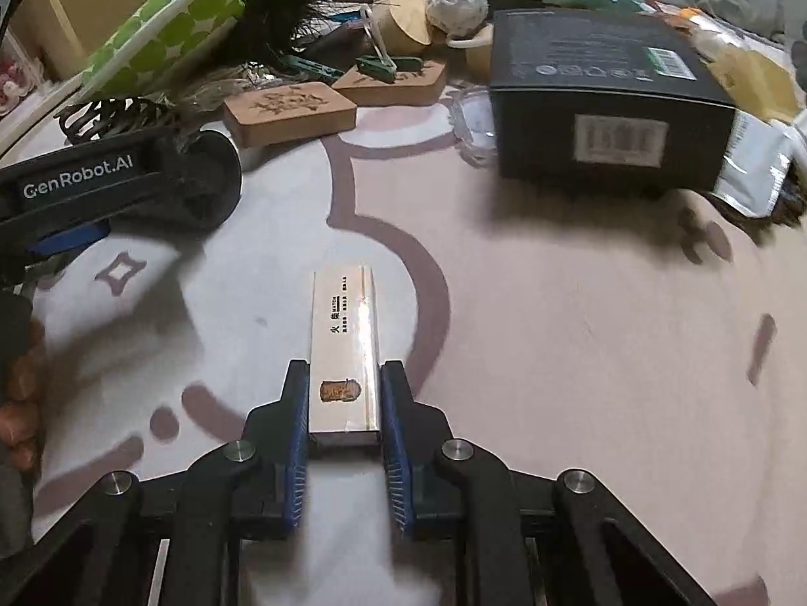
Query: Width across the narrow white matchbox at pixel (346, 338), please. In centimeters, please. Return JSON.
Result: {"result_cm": 2.0}
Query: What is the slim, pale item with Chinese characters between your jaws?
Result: It's a matchbox.
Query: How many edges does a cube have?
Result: A cube has 12 edges.
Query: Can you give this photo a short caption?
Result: Gripper holding a matchbox over patterned cloth
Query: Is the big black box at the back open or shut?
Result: Shut
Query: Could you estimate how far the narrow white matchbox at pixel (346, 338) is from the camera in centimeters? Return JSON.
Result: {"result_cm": 11.5}
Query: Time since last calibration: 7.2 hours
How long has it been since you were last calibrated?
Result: It has been 7.2 hours since my last calibration.
